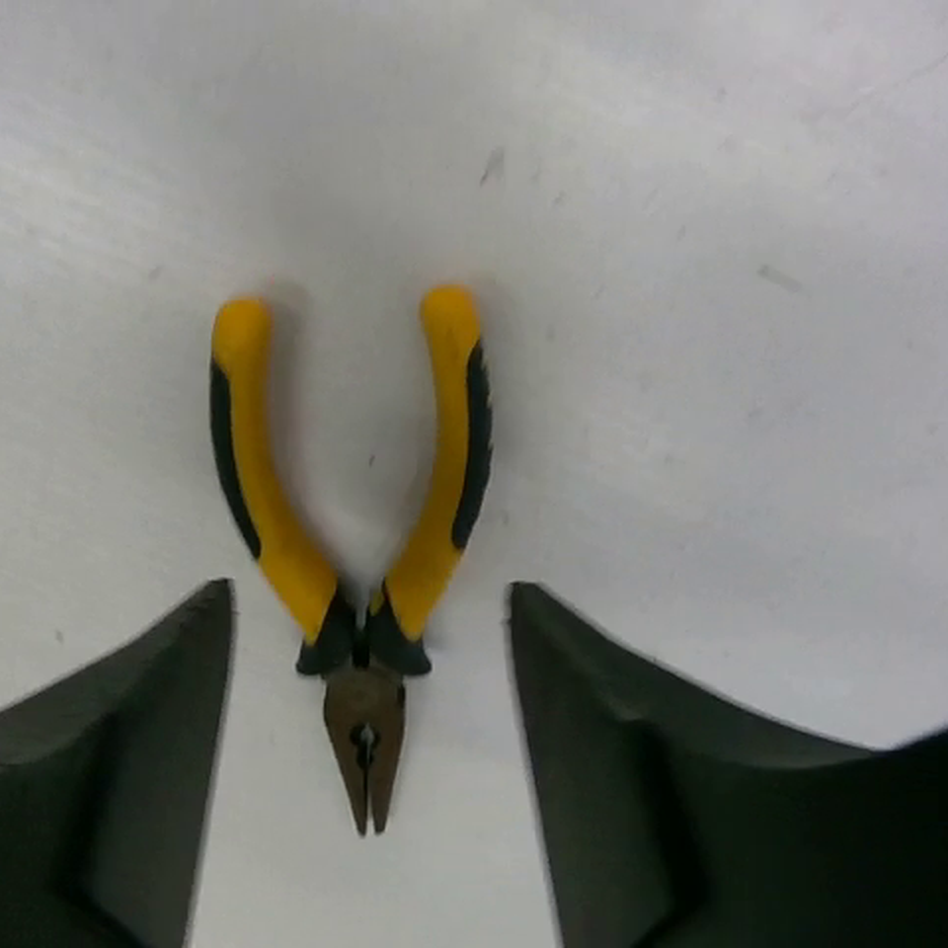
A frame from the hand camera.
Input: How far are the fingers' ends from the pliers? Measure in inches. Just the number.
Output: 2.0
